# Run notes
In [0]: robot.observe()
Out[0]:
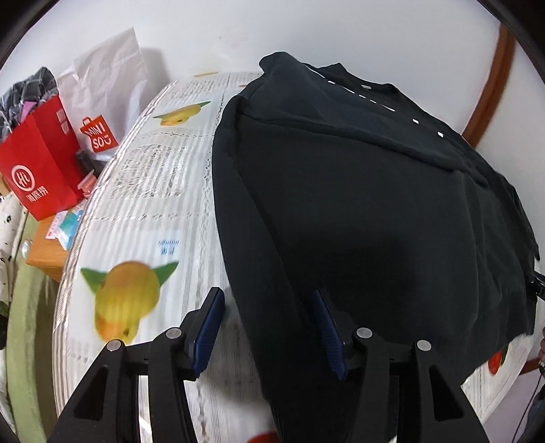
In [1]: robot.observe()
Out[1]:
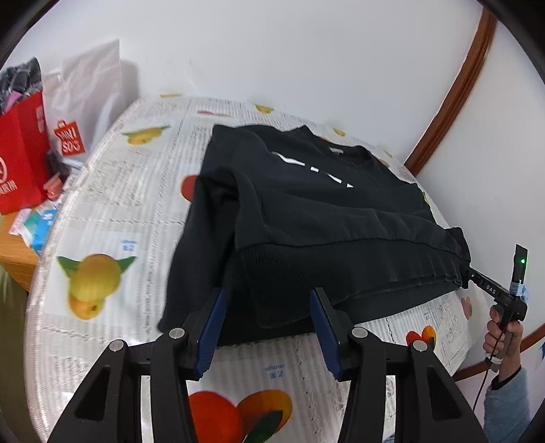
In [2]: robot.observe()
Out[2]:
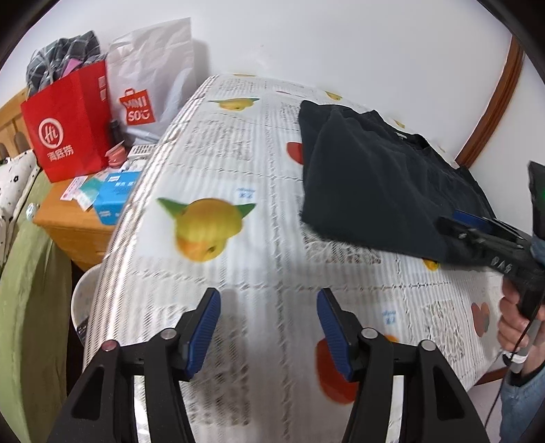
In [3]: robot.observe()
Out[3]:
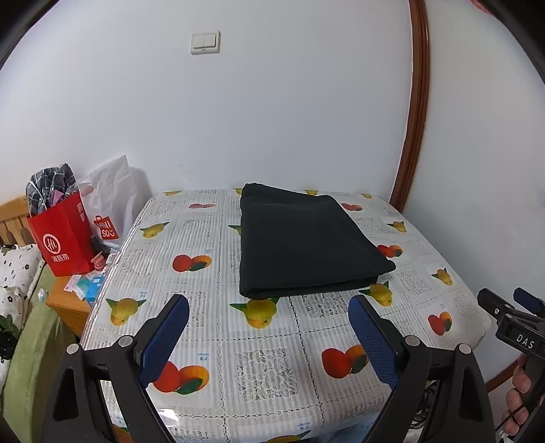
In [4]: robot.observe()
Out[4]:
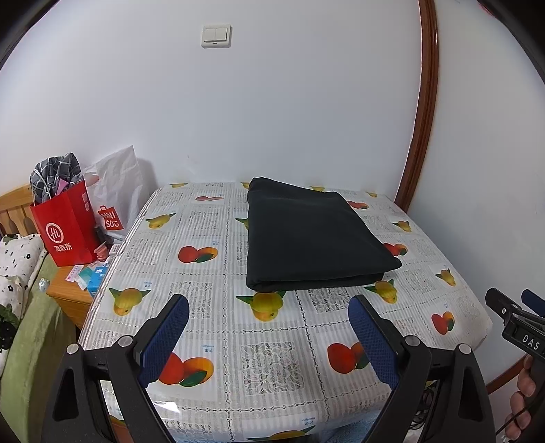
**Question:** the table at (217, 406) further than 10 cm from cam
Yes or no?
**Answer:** Yes

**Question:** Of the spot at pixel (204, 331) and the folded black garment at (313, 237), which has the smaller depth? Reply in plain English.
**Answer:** Of the folded black garment at (313, 237) and the spot at pixel (204, 331), the one nearer the lens is the spot at pixel (204, 331).

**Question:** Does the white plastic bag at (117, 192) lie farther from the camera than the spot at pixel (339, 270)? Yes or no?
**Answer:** Yes

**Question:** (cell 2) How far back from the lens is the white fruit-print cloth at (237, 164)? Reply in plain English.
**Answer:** Measured from the camera, the white fruit-print cloth at (237, 164) is 21.7 cm away.

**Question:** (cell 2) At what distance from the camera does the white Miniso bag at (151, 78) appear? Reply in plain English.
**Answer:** The distance from the camera to the white Miniso bag at (151, 78) is 32.1 cm.

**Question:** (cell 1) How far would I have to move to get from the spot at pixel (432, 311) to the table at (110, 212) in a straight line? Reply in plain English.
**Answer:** The table at (110, 212) lies at a distance from the spot at pixel (432, 311) of about 44.7 cm.

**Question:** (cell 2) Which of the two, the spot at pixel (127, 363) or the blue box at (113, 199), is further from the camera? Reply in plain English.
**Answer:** Depth comparison of the spot at pixel (127, 363) and the blue box at (113, 199): the farther is the blue box at (113, 199).

